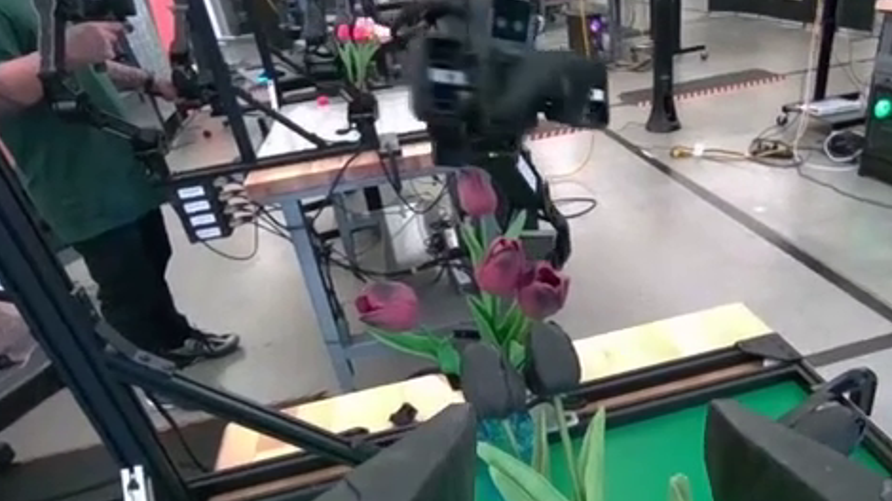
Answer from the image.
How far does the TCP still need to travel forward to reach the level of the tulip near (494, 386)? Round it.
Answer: 9 inches
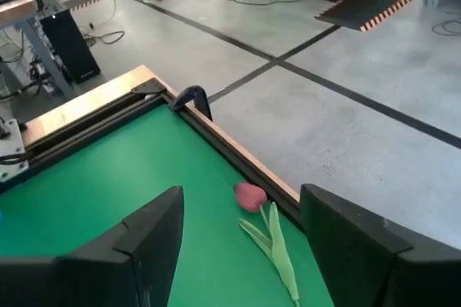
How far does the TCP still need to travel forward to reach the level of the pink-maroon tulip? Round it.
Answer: 9 inches
